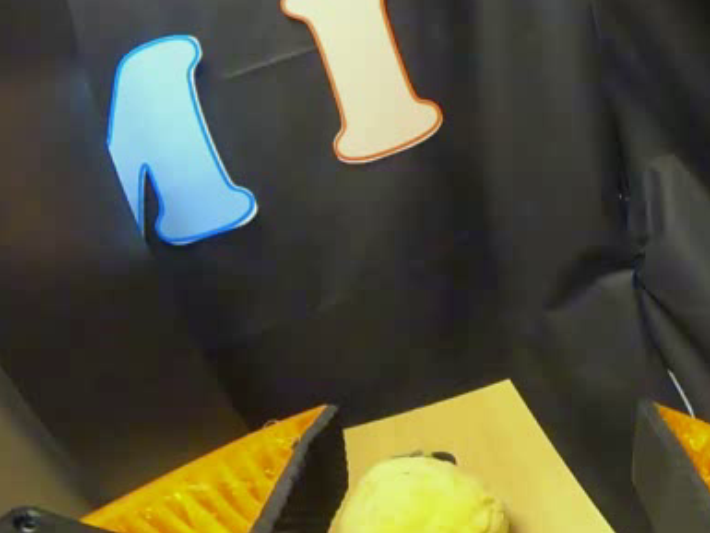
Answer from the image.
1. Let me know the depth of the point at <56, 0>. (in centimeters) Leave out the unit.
46.3
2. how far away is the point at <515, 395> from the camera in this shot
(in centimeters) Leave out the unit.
80.1
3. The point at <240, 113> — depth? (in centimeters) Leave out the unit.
78.8
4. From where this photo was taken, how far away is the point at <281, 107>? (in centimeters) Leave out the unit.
79.9
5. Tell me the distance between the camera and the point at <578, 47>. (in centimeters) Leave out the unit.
75.9
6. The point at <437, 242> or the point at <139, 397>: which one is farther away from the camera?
point at <437, 242>
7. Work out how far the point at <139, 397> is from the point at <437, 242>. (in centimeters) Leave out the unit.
57.3
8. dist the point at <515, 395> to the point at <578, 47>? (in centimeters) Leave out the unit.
58.6
